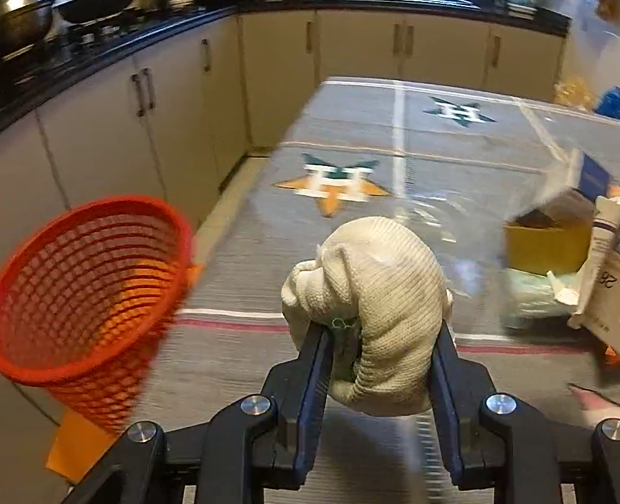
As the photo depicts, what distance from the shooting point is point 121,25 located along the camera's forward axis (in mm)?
1077

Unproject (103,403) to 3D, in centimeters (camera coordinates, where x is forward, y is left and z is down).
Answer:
(23.5, 15.3, 10.9)

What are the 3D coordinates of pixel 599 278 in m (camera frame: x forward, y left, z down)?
(0.118, -0.111, 0.012)

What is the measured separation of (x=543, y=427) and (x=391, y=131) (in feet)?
1.399

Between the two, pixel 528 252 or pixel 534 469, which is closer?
pixel 534 469

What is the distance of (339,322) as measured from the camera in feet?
0.346

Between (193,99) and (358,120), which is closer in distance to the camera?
(358,120)

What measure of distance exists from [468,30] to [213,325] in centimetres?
157.5

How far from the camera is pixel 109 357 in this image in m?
0.207

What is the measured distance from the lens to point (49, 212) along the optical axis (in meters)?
0.721

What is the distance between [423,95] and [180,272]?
473 mm

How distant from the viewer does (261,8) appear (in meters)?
1.429

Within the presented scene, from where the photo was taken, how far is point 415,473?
0.512ft

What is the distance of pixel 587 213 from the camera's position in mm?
196

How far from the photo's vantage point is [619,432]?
54 mm

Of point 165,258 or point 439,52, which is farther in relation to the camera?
point 439,52

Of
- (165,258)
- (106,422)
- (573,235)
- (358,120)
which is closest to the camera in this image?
(573,235)

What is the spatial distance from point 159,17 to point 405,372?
1.645 metres

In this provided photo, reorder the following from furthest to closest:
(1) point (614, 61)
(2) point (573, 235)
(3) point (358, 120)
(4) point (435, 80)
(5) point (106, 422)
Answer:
(4) point (435, 80) > (1) point (614, 61) > (3) point (358, 120) > (5) point (106, 422) > (2) point (573, 235)

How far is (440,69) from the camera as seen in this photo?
142.4 cm

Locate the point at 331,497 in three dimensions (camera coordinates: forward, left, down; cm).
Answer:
(15.3, -0.5, 11.4)

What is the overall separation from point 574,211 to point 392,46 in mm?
1479

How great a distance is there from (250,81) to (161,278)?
1526 millimetres
